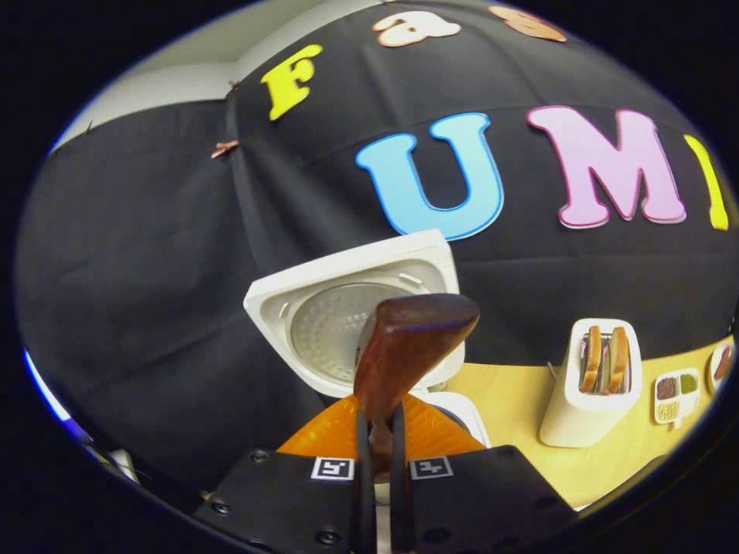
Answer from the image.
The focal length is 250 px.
What is the direct line distance between the spot at x=470, y=281 and the wooden spoon seen at x=402, y=347?
A. 159 cm B. 77 cm C. 111 cm D. 54 cm
D
Could you estimate how far the spot at x=470, y=281 is from the camera?
A. 111 cm B. 14 cm C. 56 cm D. 28 cm
C
how far away is the wooden spoon seen at x=402, y=347 from the camera in this shot
A. 16 cm B. 34 cm C. 8 cm
C
Calculate the distance from the spot at x=292, y=256 to the spot at x=582, y=339.
A. 44 cm B. 76 cm
B
Q: distance between the spot at x=238, y=241 and the spot at x=423, y=451?
A. 43 cm B. 21 cm C. 88 cm D. 180 cm
C
